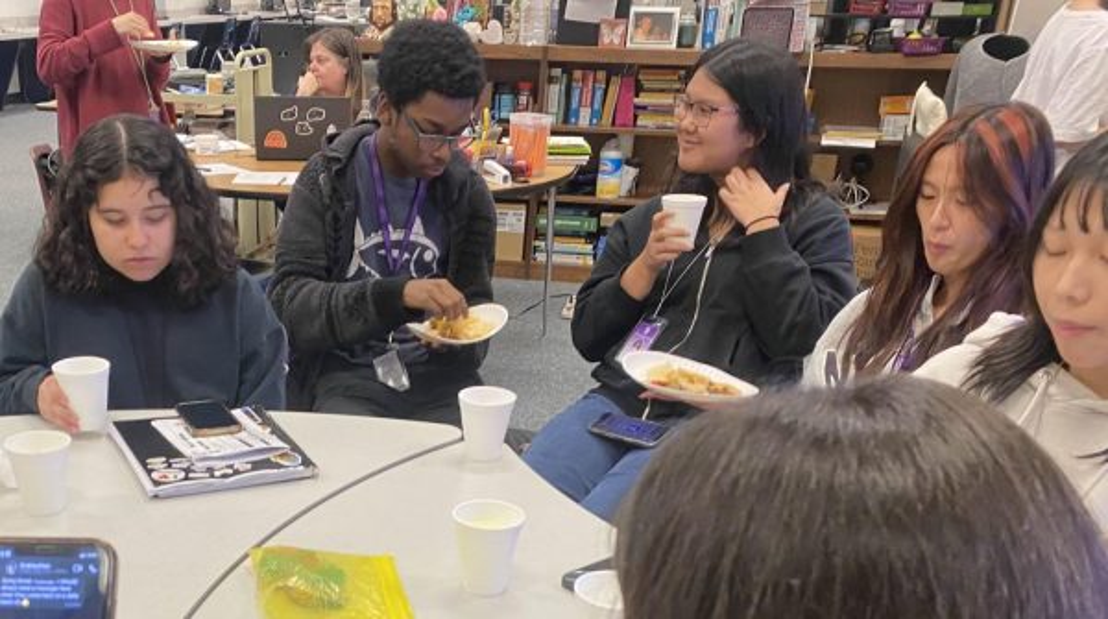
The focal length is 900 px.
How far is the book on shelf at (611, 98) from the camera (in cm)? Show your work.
Opposite edges: (616, 75), (605, 127)
Physical span across the view: about 27.3 cm
Apparent span = sqrt((616 - 605)^2 + (127 - 75)^2) = 53 px
Distance from the camera = focal length * physical span / apparent span = 900 * 27.3 / 53 = 463.6 cm
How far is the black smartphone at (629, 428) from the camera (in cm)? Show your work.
Opposite edges: (593, 422), (661, 438)
Physical span across the view: about 14.1 cm
Apparent span = sqrt((661 - 593)^2 + (438 - 422)^2) = 70 px
Distance from the camera = focal length * physical span / apparent span = 900 * 14.1 / 70 = 181.3 cm
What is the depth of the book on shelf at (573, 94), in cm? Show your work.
Opposite edges: (577, 69), (571, 125)
Physical span across the view: about 28.9 cm
Apparent span = sqrt((577 - 571)^2 + (125 - 69)^2) = 56 px
Distance from the camera = focal length * physical span / apparent span = 900 * 28.9 / 56 = 464.5 cm
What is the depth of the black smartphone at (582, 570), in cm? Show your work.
Opposite edges: (561, 585), (613, 558)
Physical span across the view: about 7.0 cm
Apparent span = sqrt((613 - 561)^2 + (585 - 558)^2) = 59 px
Distance from the camera = focal length * physical span / apparent span = 900 * 7.0 / 59 = 106.8 cm
